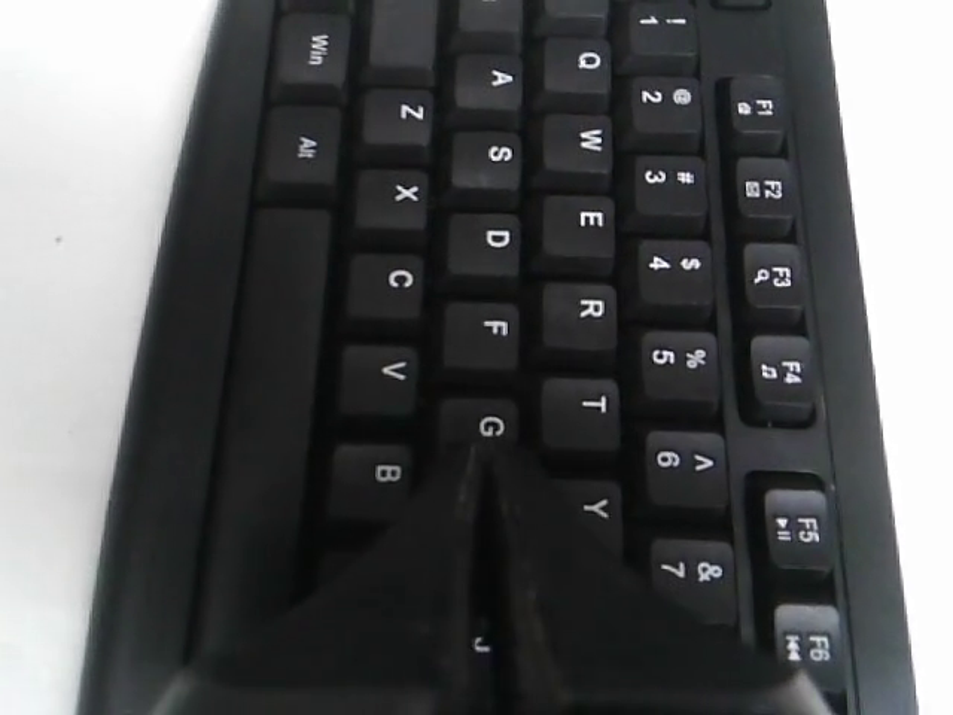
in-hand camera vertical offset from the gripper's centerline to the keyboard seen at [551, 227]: up 4 centimeters
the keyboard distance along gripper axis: 5 centimeters
